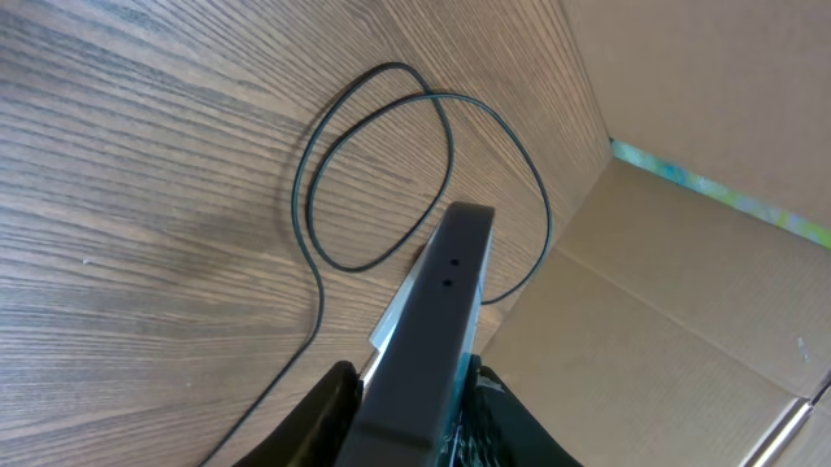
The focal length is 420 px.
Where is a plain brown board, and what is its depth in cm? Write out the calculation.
Position in the image: (731, 274)
Edge pixels: (682, 324), (748, 216)
Apparent size = √((748 − 682)² + (324 − 216)²) = 127 px
Real size ≈ 21.1 cm
Depth = focal length × real size ÷ apparent size = 420 × 21.1 ÷ 127 = 69.8 cm
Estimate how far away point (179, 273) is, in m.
0.32
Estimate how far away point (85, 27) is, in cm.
21.1
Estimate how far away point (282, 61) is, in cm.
28.9
